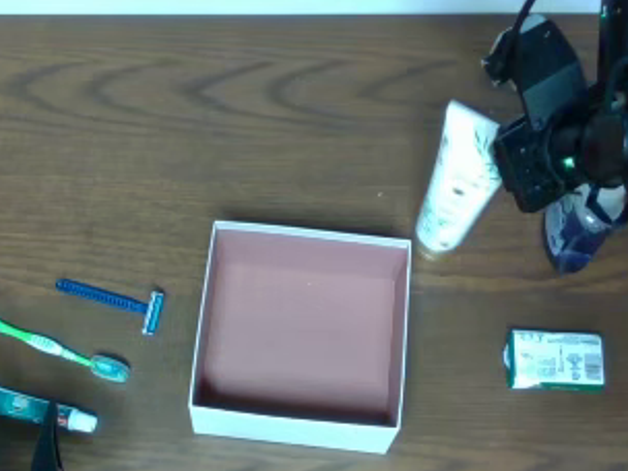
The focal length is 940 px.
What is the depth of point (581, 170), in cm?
67.7
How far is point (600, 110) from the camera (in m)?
0.677
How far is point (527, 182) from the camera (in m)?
0.723
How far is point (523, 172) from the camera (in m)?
0.721
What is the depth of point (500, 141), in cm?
71.6
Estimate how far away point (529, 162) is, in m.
0.721
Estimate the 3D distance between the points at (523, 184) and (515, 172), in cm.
1.2
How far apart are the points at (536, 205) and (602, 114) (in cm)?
9.2
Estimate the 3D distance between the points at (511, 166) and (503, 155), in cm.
1.1
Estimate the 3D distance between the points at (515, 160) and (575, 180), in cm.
4.7
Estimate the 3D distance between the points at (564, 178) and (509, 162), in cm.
4.3
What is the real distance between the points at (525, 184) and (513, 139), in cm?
3.6
